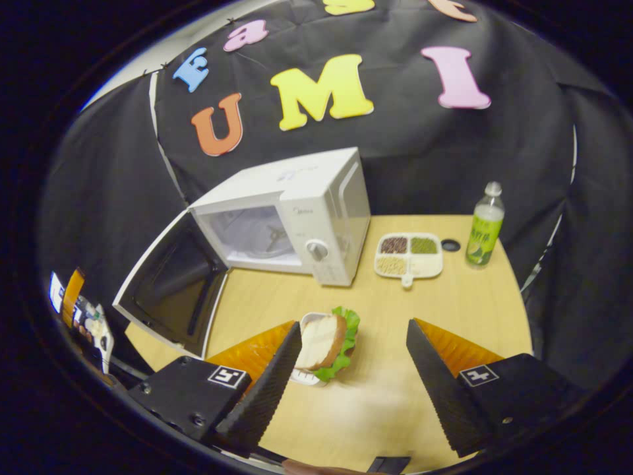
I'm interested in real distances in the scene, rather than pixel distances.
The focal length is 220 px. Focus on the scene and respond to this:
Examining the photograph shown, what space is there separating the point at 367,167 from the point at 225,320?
0.64m

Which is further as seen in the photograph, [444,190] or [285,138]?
[285,138]

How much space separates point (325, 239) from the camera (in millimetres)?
374

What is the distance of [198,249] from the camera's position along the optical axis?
53.2 centimetres

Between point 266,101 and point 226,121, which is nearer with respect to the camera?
point 266,101

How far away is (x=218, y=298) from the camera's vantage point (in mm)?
528

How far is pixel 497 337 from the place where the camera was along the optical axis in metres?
0.22

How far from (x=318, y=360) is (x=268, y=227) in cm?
55.4

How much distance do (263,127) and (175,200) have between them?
0.72m

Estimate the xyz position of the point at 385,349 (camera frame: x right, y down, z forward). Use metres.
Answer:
(0.109, 0.214, 0.296)

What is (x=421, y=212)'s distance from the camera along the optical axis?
0.66m

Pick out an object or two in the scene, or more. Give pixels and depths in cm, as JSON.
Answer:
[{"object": "sandwich", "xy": [325, 340], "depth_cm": 24.6}, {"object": "microwave", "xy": [292, 211], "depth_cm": 35.2}, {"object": "green-labelled bottle", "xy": [483, 225], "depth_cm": 28.1}, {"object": "small white dish", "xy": [304, 376], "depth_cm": 27.2}, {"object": "table", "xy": [450, 303], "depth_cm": 31.9}]

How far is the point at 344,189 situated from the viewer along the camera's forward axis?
40.7cm

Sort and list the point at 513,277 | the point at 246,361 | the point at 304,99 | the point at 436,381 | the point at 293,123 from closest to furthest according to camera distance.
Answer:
the point at 436,381, the point at 246,361, the point at 513,277, the point at 304,99, the point at 293,123

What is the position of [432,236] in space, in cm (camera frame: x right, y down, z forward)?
(29.0, -0.4, 47.7)

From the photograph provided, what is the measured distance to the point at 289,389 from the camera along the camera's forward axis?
0.896 feet

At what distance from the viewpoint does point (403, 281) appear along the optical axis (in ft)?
1.28

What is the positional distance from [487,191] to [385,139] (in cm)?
38.4
